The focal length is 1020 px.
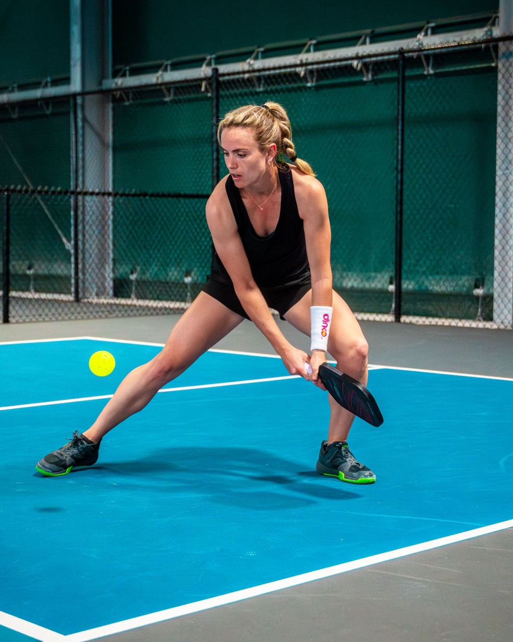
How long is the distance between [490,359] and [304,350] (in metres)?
1.50

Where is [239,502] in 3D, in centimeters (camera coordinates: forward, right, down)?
(362, -6, 64)

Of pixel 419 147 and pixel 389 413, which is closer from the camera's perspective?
pixel 389 413

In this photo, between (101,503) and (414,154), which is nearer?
(101,503)

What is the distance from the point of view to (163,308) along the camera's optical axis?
42.2ft

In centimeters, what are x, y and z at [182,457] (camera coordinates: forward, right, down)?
(436, -31, 58)

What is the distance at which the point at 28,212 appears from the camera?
15241 millimetres

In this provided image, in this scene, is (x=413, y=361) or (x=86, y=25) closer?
(x=413, y=361)

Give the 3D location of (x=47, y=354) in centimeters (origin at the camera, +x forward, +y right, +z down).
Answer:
(798, -163, 26)

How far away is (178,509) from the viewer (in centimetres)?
352

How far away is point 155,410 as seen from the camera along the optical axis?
5509 millimetres

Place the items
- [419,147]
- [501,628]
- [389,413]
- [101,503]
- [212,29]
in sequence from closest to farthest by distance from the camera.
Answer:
[501,628], [101,503], [389,413], [419,147], [212,29]

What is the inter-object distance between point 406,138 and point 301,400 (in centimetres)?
611

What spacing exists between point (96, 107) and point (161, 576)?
39.9 ft

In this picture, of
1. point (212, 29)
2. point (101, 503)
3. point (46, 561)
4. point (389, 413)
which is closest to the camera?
point (46, 561)

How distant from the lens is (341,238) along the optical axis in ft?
39.0

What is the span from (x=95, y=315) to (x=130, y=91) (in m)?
3.72

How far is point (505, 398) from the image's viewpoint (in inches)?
232

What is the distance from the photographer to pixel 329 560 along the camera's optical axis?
2.92 m

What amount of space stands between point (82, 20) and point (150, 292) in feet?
12.6

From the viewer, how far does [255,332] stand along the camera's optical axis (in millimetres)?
9932

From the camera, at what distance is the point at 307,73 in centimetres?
1192

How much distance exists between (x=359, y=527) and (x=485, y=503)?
1.86ft
